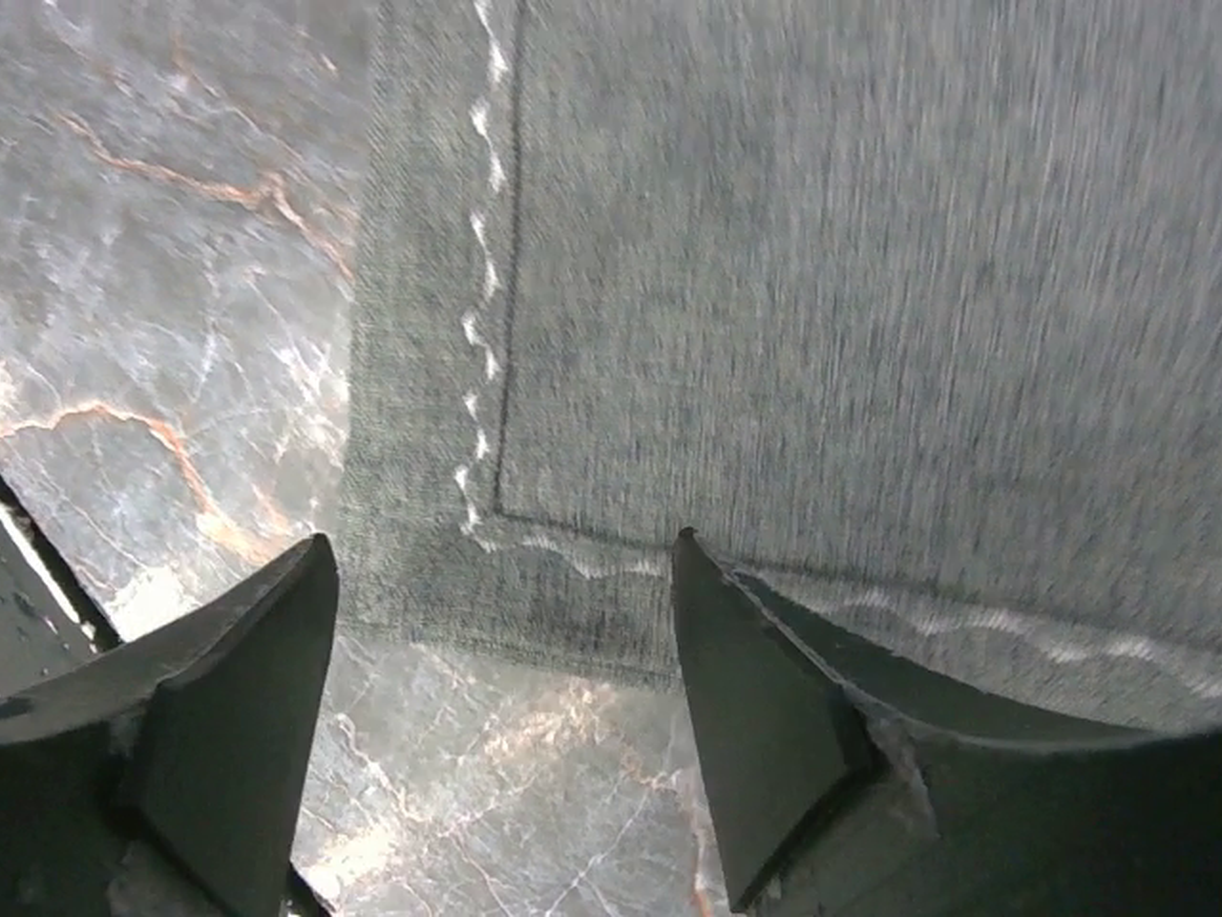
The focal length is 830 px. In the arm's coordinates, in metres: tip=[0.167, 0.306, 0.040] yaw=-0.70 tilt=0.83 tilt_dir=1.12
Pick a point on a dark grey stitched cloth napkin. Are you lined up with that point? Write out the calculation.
Dark grey stitched cloth napkin: pixel (844, 277)
Where the gripper would land if lowered straight down: (544, 523)
Error right in the image ≈ 0.061 m
Error up in the image ≈ 0.052 m
Image right, in the arm's axes = (cos(yaw), sin(yaw)) = (cos(-0.70), sin(-0.70)) = (0.765, -0.644)
Image up, in the arm's axes = (-sin(yaw), cos(yaw)) = (0.644, 0.765)
Move = error right · image right + error up · image up = 0.061 · (0.765, -0.644) + 0.052 · (0.644, 0.765) = (0.080, 0.000) m
New position = tip + move = (0.167, 0.306) + (0.080, 0.000) = (0.247, 0.306) m
Length of the move = √(0.080² + 0.000²) = 0.080 m
Lined up (within 0.02 m)? 0.080 ≥ 0.02, so no
